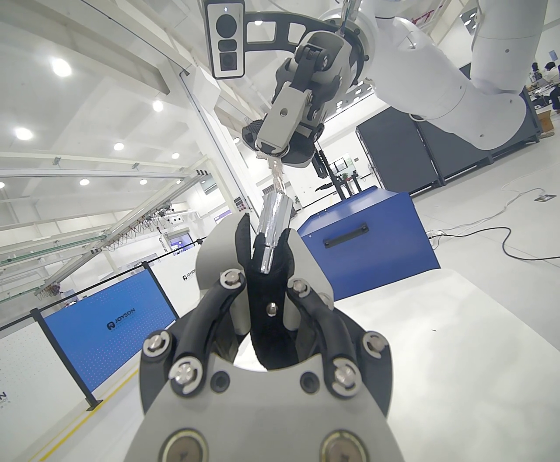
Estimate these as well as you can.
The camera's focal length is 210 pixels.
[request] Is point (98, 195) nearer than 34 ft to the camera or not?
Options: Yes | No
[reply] Yes
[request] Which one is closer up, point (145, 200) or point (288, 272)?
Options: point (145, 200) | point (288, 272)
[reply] point (288, 272)
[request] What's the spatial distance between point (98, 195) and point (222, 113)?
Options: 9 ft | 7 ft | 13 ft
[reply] 13 ft
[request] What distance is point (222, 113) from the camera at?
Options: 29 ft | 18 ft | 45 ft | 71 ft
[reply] 18 ft
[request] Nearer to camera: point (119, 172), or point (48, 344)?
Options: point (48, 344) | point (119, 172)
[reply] point (48, 344)
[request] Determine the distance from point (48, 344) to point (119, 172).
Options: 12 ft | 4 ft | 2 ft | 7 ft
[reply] 12 ft
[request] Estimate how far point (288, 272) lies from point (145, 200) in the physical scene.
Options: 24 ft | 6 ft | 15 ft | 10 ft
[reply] 24 ft
